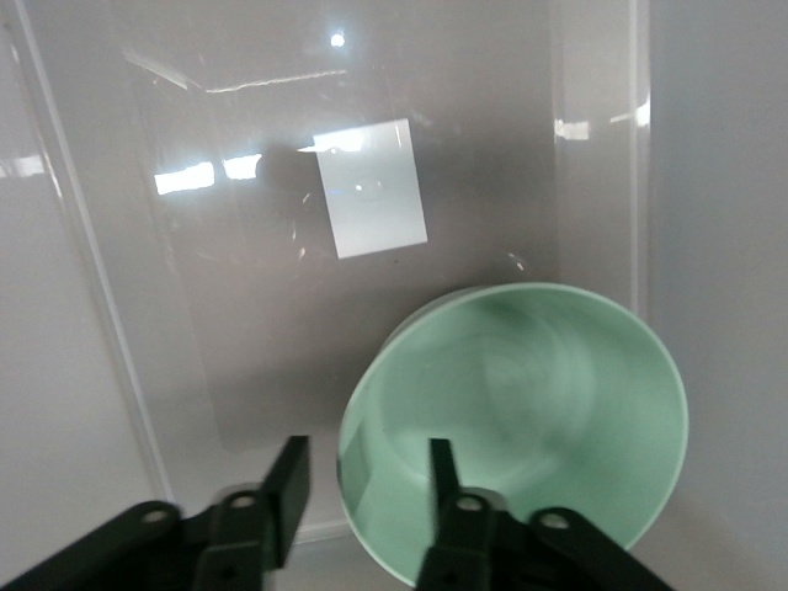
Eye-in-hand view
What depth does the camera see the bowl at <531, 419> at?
8.2 inches.
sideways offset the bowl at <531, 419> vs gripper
2.7 inches to the right or so.
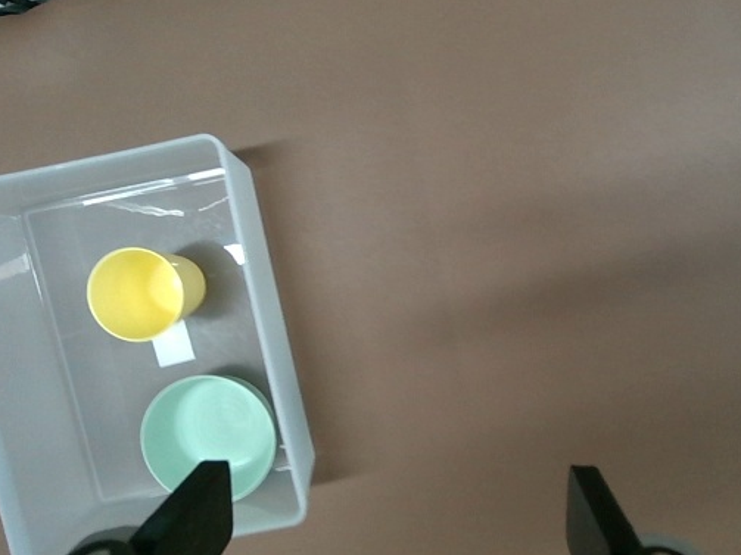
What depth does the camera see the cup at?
19.9 inches.
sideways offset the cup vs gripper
10.1 inches to the left or so.
